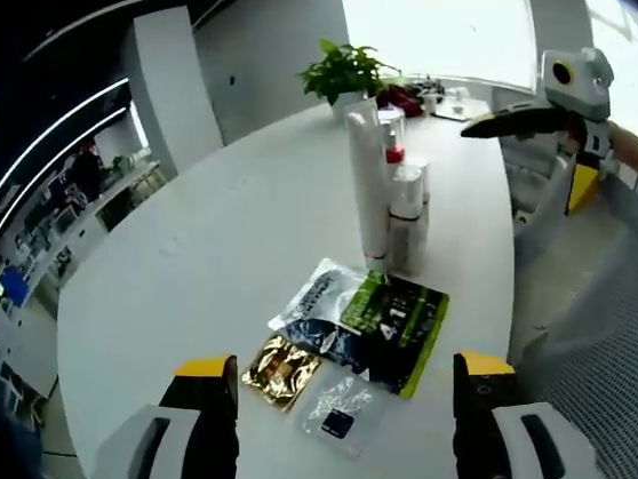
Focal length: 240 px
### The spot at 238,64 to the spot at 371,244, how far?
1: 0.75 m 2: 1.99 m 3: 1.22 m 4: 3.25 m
4

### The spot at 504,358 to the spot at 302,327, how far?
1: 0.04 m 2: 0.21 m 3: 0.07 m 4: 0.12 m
2

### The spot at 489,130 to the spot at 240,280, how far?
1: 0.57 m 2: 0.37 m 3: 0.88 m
2

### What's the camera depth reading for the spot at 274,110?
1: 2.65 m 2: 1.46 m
1

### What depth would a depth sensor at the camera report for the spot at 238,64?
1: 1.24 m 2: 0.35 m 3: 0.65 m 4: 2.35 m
4

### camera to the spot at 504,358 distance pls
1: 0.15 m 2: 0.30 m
1

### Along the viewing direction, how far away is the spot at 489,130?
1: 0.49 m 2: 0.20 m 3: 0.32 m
2

